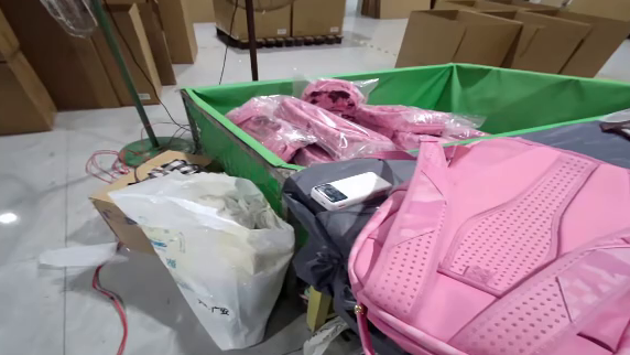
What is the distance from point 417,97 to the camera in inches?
98.36

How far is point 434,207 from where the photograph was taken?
453 millimetres

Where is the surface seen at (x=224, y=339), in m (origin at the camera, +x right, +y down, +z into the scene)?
(-0.268, 0.637, 0.921)

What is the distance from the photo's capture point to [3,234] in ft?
4.803

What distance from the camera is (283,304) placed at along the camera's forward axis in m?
1.142

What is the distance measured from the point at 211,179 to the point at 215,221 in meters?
0.195

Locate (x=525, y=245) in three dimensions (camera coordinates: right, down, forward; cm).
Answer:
(26.9, 11.7, 44.5)

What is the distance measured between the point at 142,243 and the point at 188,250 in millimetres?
653

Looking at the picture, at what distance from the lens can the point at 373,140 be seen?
127.5 cm

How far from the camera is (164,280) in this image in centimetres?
121.1

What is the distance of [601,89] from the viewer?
175.5 centimetres

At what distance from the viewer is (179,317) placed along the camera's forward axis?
106.3cm

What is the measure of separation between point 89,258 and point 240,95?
1.217 meters

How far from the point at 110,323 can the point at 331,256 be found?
97.5 centimetres

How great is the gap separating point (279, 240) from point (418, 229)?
0.440 m

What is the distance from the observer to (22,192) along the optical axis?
171.5 cm

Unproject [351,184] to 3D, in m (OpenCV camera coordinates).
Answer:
(0.067, 0.020, 0.654)

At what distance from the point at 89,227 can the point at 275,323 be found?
1.018 m
